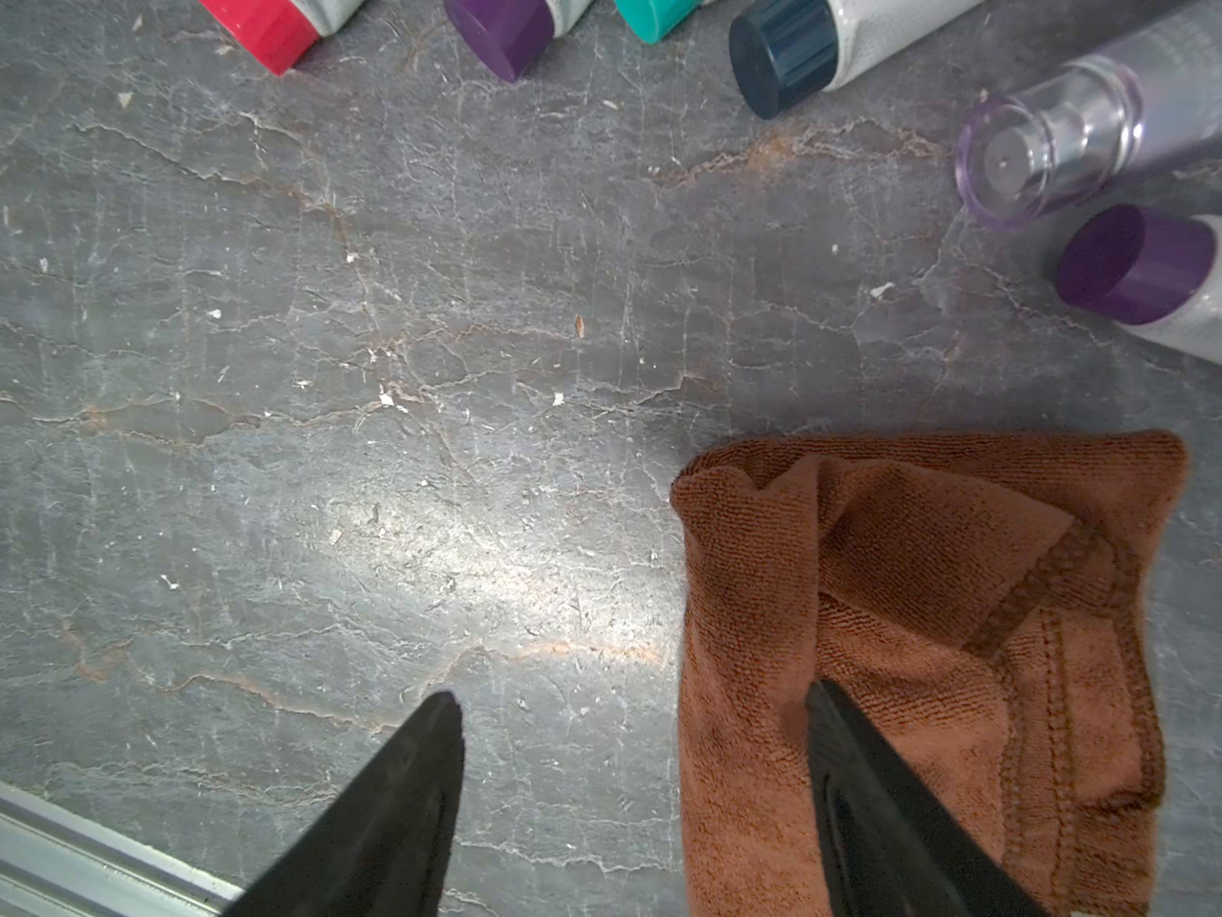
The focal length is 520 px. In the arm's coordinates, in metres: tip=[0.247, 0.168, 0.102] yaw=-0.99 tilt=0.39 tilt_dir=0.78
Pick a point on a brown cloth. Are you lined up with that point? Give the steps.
Brown cloth: at (937, 555)
Where the gripper would land: (653, 576)
Gap right in the image ≈ 0.076 m
Gap up in the image ≈ 0.022 m
Image right, in the arm's axes = (cos(yaw), sin(yaw)) = (cos(-0.99), sin(-0.99)) = (0.549, -0.836)
Image up, in the arm's axes = (-sin(yaw), cos(yaw)) = (0.836, 0.549)
Move = gap right × image right + gap up × image up = 0.076 × (0.549, -0.836) + 0.022 × (0.836, 0.549) = (0.060, -0.051) m
New position = tip + move = (0.247, 0.168) + (0.060, -0.051) = (0.307, 0.117) m
Distance to move = √(0.060² + (-0.051)²) = 0.079 m
Lined up (within 0.02 m)? 0.079 ≥ 0.02, so no
